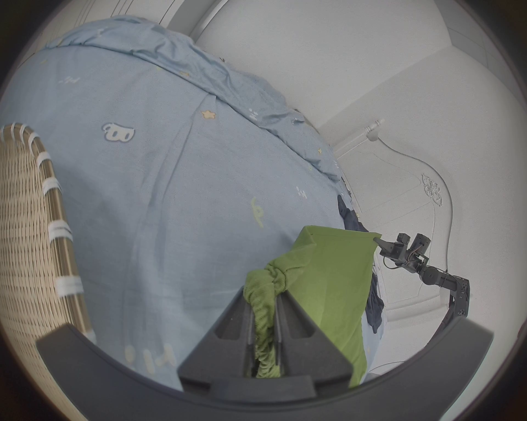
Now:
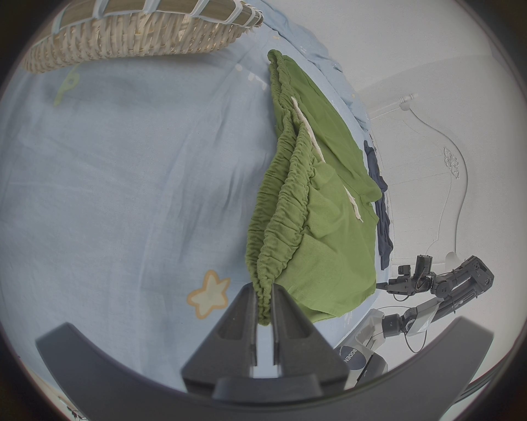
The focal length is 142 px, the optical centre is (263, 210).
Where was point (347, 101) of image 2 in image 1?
[314, 161]
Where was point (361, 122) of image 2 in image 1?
[332, 175]
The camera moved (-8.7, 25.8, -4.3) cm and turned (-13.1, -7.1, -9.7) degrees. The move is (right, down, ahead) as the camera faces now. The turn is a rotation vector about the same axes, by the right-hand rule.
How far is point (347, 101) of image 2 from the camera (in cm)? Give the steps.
Match in image 1: (314, 161)
Lens distortion: too large to triangulate
Estimated depth ≈ 54.3 cm
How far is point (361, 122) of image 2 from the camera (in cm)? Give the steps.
Match in image 1: (332, 175)
Lens distortion: too large to triangulate
Estimated depth ≈ 64.5 cm
